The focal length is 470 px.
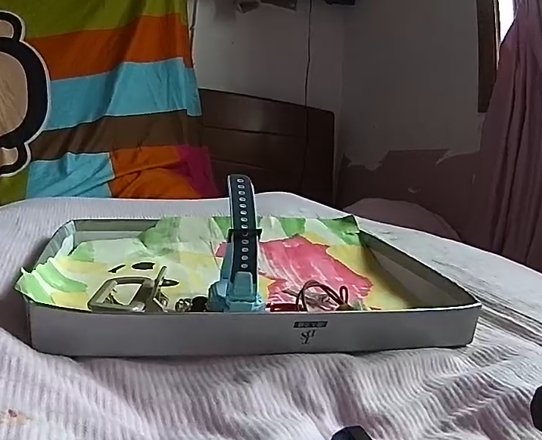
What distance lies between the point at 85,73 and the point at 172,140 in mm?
408

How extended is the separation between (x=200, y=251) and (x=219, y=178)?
1.425 metres

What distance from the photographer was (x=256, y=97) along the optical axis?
77.28 inches

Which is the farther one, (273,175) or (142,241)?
(273,175)

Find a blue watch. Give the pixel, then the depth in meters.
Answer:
(241, 263), 0.337 meters

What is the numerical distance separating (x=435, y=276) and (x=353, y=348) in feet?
0.508

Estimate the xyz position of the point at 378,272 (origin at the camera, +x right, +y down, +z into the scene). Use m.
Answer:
(0.118, 0.053, 0.499)

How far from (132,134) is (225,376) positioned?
142.4 centimetres

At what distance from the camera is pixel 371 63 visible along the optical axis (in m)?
1.910

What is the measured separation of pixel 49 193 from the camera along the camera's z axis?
129.3 centimetres

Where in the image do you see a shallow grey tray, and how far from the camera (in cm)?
(255, 335), 29.0 cm

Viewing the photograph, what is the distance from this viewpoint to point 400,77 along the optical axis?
5.664 ft

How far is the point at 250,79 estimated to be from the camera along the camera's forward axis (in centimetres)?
195.5

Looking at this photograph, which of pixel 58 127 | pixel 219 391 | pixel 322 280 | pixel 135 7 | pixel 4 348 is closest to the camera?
pixel 4 348

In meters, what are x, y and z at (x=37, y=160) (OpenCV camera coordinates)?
(-0.747, -0.216, 1.386)

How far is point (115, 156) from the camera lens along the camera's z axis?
4.955 ft

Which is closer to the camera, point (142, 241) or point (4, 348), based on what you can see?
point (4, 348)

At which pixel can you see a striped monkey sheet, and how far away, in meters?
[28,72], 1.476 meters

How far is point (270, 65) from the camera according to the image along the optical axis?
1979 mm

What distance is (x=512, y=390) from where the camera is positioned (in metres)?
0.267
